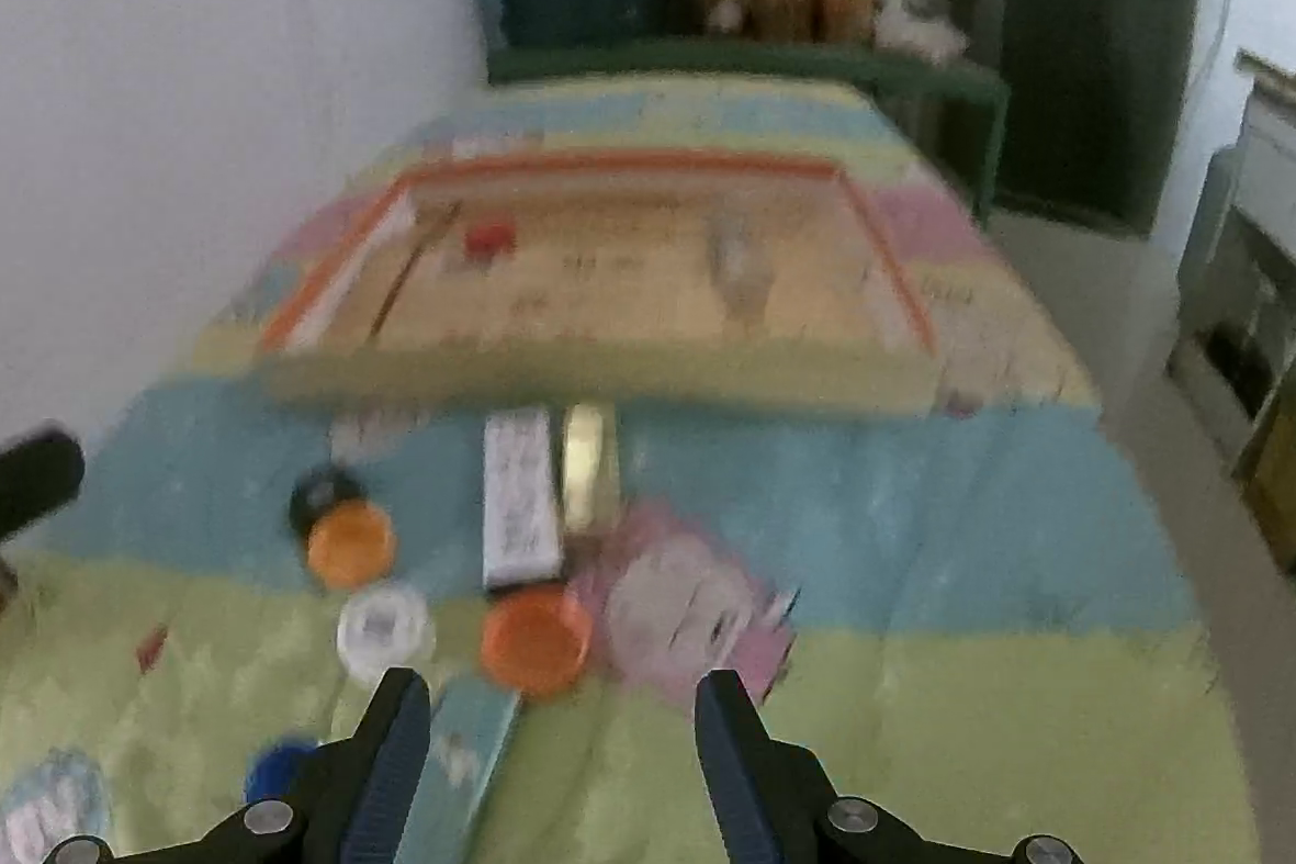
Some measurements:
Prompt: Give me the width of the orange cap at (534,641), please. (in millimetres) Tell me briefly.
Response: In reality, the orange cap at (534,641) is 32 mm wide.

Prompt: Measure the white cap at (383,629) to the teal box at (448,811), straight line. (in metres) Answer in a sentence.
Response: Measured in 3D, the distance from the white cap at (383,629) to the teal box at (448,811) is 0.063 m.

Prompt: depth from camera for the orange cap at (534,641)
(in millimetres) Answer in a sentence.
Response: Relative to the camera, the orange cap at (534,641) sits at a depth of 196 mm.

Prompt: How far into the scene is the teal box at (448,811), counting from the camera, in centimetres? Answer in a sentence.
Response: Relative to the camera, the teal box at (448,811) sits at a depth of 16.0 cm.

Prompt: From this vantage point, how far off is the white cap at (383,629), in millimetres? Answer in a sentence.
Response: The distance from the camera to the white cap at (383,629) is 201 mm.

